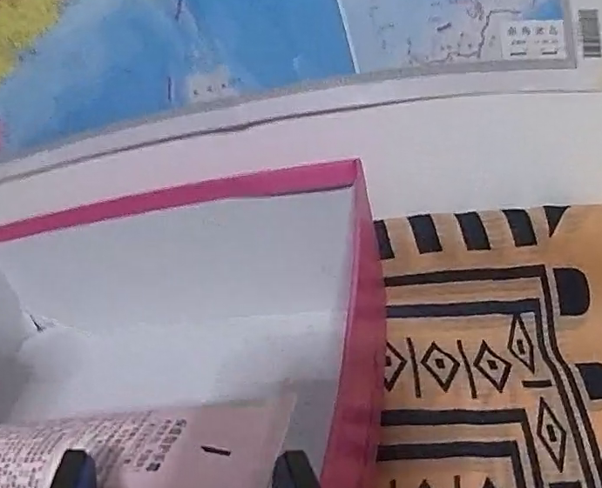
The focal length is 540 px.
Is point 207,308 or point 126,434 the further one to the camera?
point 207,308

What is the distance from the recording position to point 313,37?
29.5cm

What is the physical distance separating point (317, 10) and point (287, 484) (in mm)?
259

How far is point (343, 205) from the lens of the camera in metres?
0.30

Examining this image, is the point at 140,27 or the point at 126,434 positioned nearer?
the point at 126,434

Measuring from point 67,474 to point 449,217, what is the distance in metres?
0.27

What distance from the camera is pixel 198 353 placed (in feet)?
1.12

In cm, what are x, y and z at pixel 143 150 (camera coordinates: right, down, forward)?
(-10.5, -6.6, 35.2)

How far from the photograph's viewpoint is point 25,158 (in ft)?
1.21

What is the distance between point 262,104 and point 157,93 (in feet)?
0.23

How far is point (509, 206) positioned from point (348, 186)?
0.365ft

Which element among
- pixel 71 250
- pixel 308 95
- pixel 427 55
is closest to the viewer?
pixel 427 55

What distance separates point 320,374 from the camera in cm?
30.5

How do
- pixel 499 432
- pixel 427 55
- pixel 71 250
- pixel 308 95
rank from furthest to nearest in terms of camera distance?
pixel 71 250 → pixel 308 95 → pixel 427 55 → pixel 499 432

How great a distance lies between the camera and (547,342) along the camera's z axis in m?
0.30

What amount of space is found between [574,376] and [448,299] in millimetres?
93

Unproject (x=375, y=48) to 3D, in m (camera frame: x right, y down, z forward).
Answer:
(0.046, -0.112, 0.292)

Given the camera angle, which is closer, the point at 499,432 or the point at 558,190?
the point at 499,432

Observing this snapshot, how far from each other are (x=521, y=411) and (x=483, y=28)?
207 millimetres

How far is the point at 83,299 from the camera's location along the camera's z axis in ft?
1.24

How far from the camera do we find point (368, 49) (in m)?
0.29

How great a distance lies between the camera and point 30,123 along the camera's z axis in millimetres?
352

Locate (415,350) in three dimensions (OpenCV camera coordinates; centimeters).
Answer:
(7.1, 6.2, 31.7)
